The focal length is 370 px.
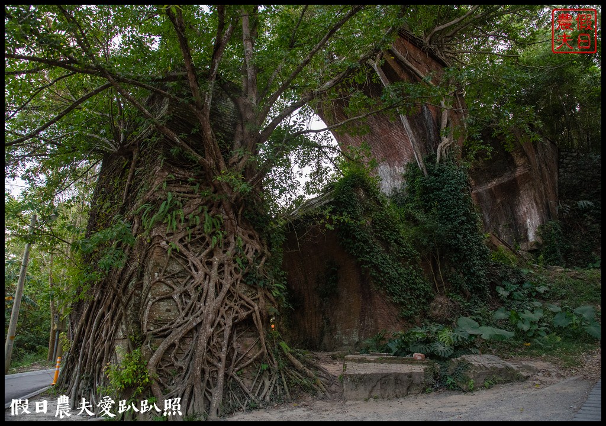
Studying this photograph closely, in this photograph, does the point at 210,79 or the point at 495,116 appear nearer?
the point at 210,79

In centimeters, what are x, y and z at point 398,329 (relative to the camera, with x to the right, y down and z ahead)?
(218, 267, 841)

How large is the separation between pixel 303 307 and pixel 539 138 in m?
6.87

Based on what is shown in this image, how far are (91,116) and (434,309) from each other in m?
8.65

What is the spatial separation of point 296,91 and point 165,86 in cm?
259

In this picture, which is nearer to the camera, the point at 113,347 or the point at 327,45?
the point at 113,347

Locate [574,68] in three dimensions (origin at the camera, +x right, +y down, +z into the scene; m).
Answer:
(10.90, -5.79, 14.82)

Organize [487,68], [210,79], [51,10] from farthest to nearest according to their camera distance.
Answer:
1. [487,68]
2. [210,79]
3. [51,10]

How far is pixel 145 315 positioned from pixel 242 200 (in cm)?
243

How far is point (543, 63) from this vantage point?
13.7 meters

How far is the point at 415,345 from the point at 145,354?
4937 millimetres

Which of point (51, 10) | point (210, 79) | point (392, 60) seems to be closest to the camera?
point (51, 10)

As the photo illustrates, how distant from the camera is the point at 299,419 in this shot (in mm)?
4508

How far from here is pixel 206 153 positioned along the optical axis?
6.05 meters

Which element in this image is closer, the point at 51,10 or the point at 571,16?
the point at 51,10

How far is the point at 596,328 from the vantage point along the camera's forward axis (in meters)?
7.23

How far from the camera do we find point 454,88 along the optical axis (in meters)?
7.49

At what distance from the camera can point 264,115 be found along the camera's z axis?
6883 mm

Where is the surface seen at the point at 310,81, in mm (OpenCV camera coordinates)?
(144, -2548, 7168)

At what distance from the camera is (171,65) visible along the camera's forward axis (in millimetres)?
6918

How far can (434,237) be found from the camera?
10289 millimetres

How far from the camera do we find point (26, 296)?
59.9 feet

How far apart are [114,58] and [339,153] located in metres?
4.62
